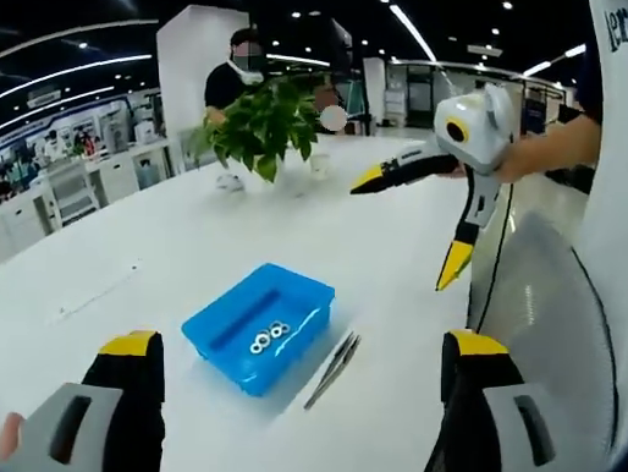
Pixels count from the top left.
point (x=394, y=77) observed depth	4.98 m.
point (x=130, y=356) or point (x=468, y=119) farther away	Point (x=468, y=119).
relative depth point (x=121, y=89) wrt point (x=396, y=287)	2.96 m.
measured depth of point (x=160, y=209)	0.73 m.
